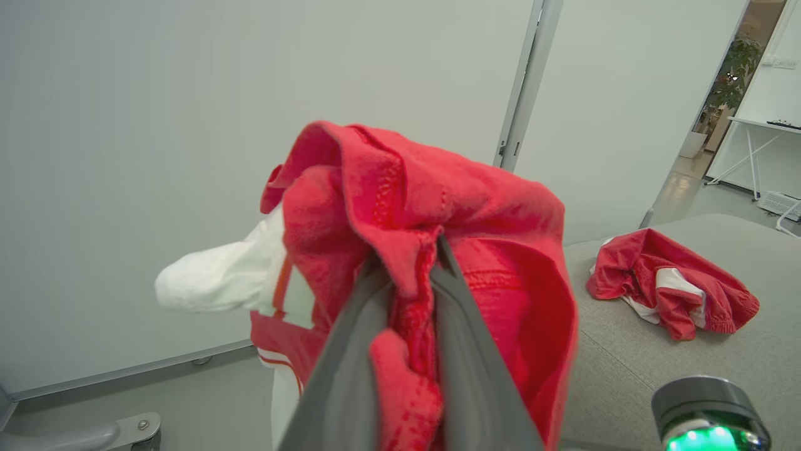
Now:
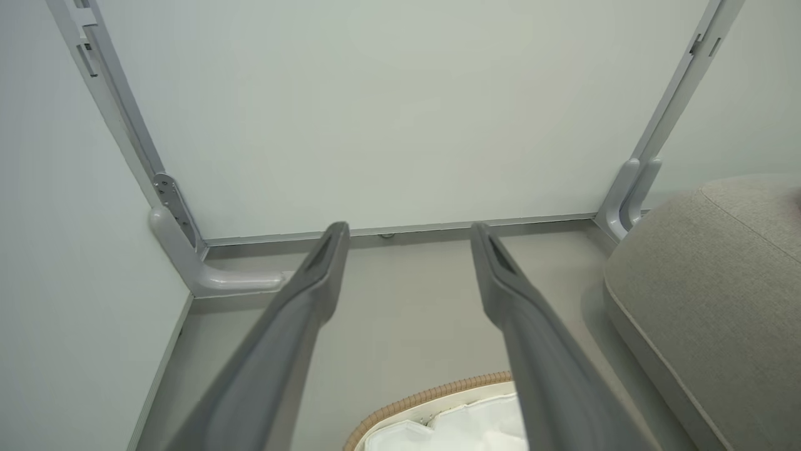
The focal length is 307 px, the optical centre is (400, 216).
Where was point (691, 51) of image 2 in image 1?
[500, 153]
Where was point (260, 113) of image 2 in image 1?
[77, 244]
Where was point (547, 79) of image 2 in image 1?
hidden
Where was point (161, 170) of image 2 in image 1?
out of view
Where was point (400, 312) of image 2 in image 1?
[271, 437]
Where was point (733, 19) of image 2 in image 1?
[525, 128]
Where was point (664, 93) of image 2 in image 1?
hidden
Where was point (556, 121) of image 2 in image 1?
hidden
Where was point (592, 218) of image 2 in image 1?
hidden
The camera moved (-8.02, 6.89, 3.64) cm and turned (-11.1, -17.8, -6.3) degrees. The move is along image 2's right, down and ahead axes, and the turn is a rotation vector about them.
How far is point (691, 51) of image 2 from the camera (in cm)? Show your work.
Same point in image 1: (500, 153)
Lens distortion: too large to triangulate
Depth ≈ 54.8 cm
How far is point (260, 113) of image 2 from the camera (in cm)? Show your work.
Same point in image 1: (77, 244)
Lens distortion: too large to triangulate
Depth ≈ 47.8 cm
